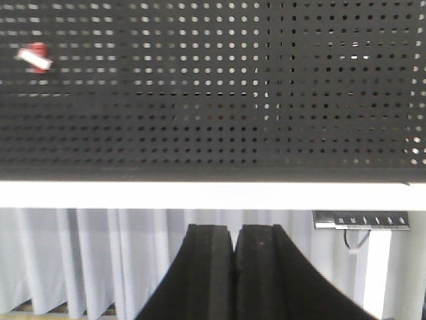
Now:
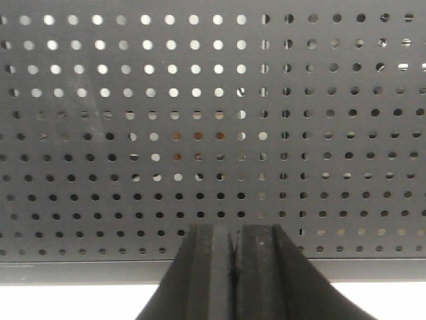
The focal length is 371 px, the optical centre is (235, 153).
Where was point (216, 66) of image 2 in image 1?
[242, 56]
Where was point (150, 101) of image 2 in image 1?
[206, 75]
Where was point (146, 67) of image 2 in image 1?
[206, 57]
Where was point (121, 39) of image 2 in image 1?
[194, 42]
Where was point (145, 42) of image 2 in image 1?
[206, 44]
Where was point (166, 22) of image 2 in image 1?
[217, 34]
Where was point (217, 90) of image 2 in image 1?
[242, 69]
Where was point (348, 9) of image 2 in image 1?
[309, 27]
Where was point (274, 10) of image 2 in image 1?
[271, 28]
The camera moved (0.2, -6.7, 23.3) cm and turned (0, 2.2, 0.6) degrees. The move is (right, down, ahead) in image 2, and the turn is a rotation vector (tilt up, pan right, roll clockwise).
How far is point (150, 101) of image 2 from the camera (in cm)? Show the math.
Match in image 1: (206, 75)
Lens distortion: small
Without the rotation = (206, 75) rotated by (0, -2.2, -0.6) degrees = (191, 75)
Parallax in x = 191 − 150 = 41 px
Pixels from centre = 191 − 235 = -44 px
Depth = (focal length × move right − pixels from centre × move ahead) / parallax = (371 × 0.2 − (-44) × 23.3) / 41 = (74.2 − (-1025.2)) / 41 = 1099.4 / 41 = 26.8 cm
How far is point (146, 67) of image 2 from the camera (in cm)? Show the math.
Match in image 1: (206, 57)
Lens distortion: small
Without the rotation = (206, 57) rotated by (0, -2.2, -0.6) degrees = (191, 57)
Parallax in x = 191 − 146 = 45 px
Pixels from centre = 191 − 235 = -44 px
Depth = (focal length × move right − pixels from centre × move ahead) / parallax = (371 × 0.2 − (-44) × 23.3) / 45 = (74.2 − (-1025.2)) / 45 = 1099.4 / 45 = 24.4 cm
